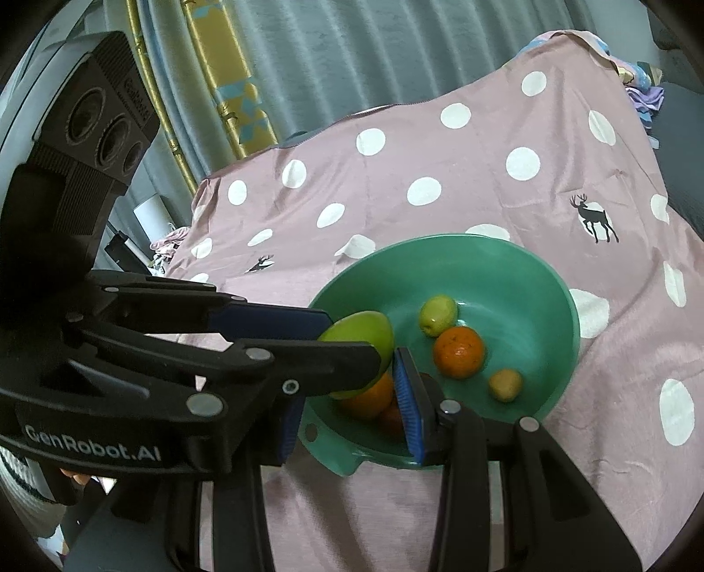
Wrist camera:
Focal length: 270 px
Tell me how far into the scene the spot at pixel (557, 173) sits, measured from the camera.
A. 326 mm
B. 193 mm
A.
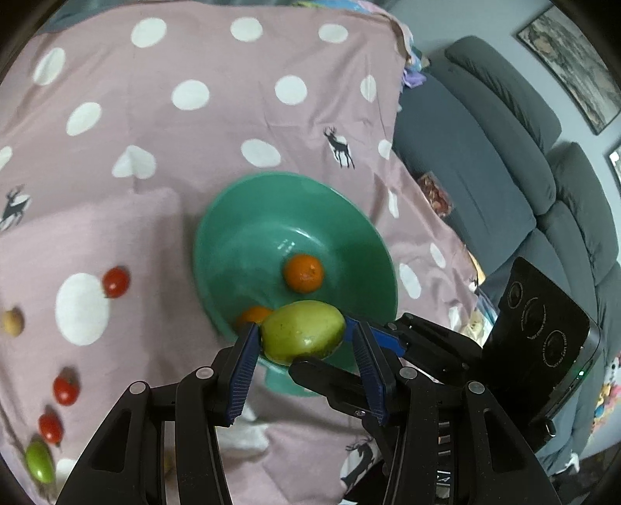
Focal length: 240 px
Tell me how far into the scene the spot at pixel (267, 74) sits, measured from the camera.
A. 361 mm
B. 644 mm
A.
